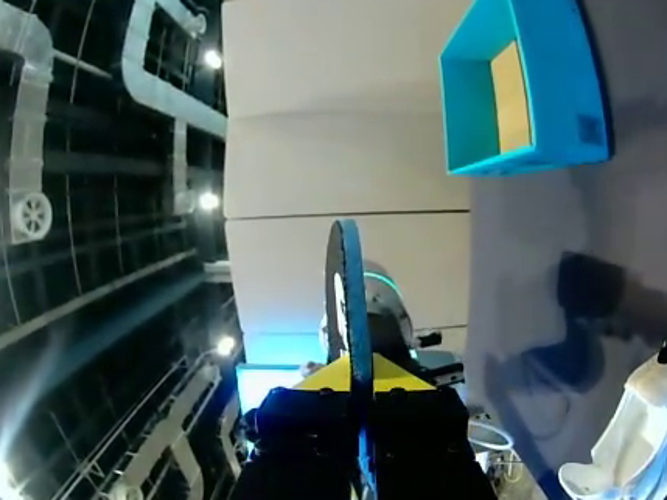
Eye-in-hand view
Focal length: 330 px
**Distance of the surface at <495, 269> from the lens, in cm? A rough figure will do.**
76

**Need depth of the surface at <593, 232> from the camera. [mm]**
379

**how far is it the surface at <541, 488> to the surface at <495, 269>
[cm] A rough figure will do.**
56

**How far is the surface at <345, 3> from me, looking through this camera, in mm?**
1531

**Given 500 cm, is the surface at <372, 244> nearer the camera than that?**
yes

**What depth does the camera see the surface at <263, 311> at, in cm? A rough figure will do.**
213

